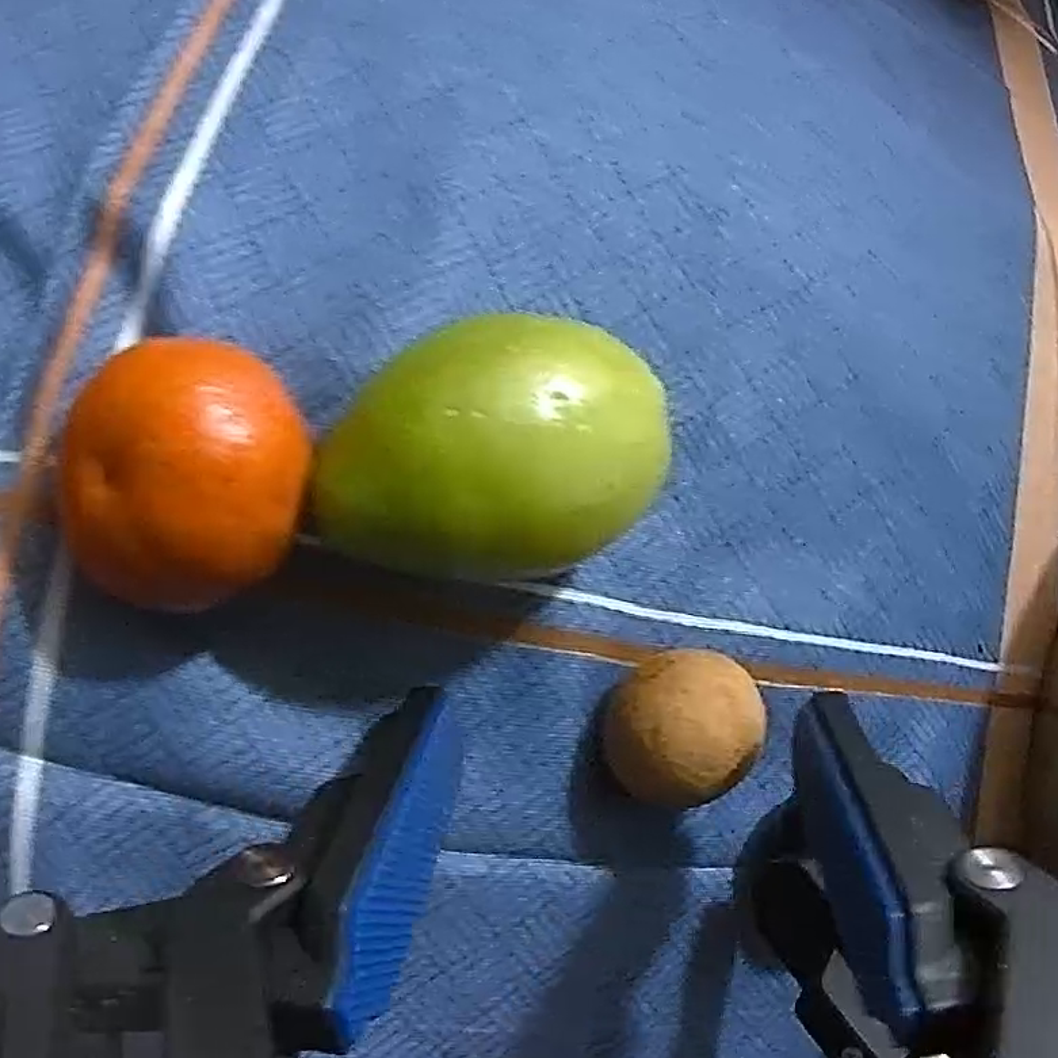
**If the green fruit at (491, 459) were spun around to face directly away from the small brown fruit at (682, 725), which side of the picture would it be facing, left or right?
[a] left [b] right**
[a]

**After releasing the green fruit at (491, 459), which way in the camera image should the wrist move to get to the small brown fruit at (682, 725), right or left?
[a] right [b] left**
[a]

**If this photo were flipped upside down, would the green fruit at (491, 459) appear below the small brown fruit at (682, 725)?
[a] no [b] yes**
[b]

